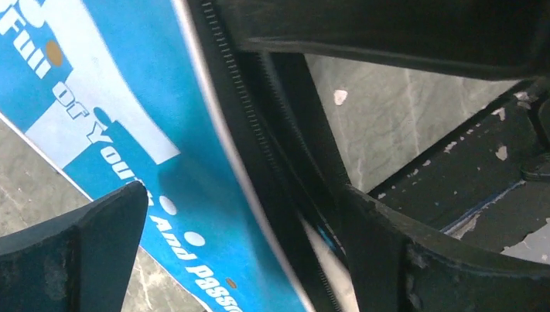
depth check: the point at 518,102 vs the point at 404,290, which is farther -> point at 518,102
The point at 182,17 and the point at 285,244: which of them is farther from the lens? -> point at 285,244
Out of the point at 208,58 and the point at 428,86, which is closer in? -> point at 208,58
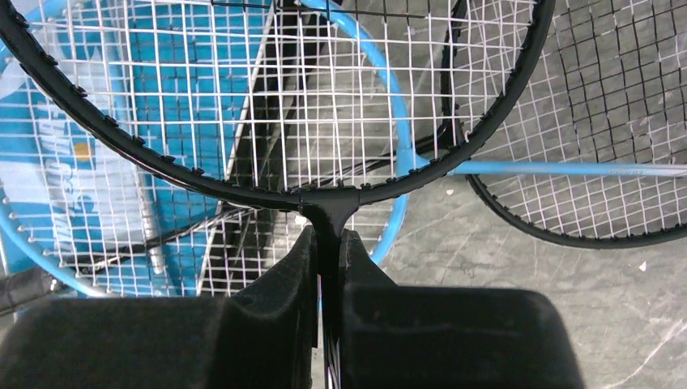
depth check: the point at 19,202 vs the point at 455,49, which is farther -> point at 19,202
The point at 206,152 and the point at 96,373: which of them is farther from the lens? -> point at 206,152
